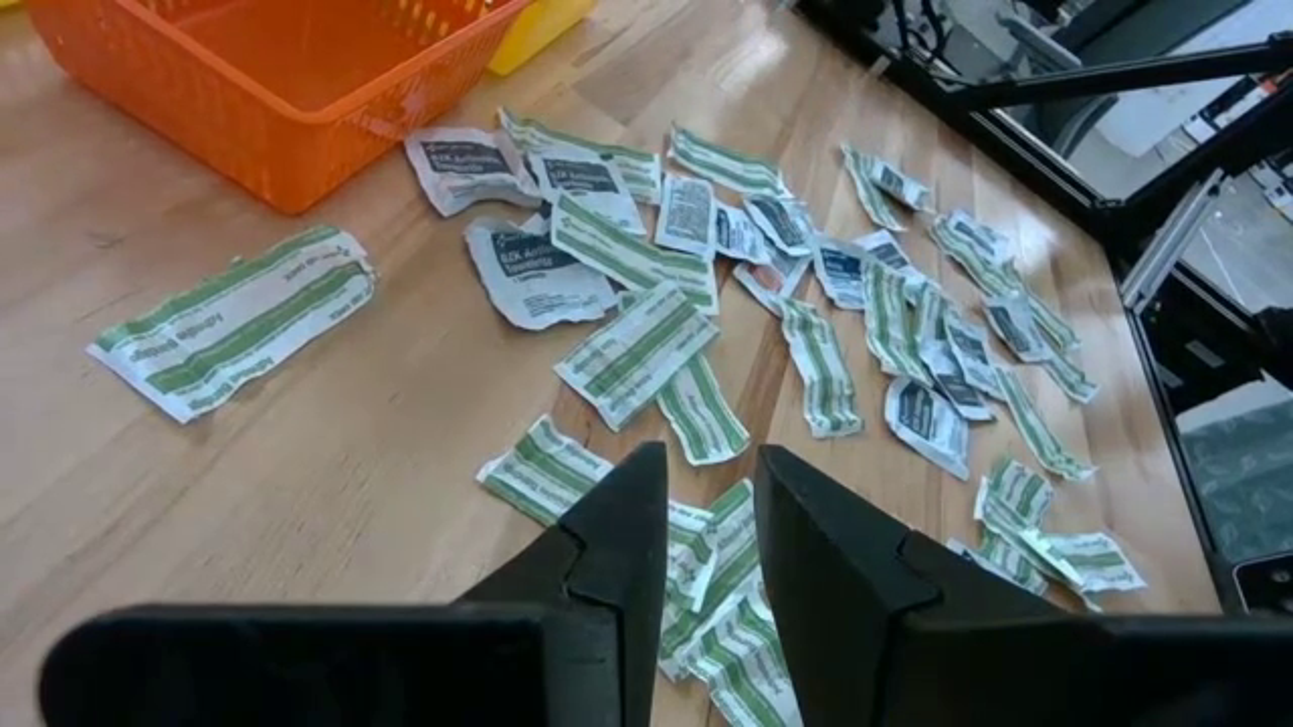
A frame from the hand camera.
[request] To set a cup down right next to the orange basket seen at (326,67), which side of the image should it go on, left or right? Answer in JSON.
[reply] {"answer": "left"}
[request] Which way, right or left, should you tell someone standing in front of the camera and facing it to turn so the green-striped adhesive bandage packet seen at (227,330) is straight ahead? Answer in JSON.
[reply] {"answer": "right"}
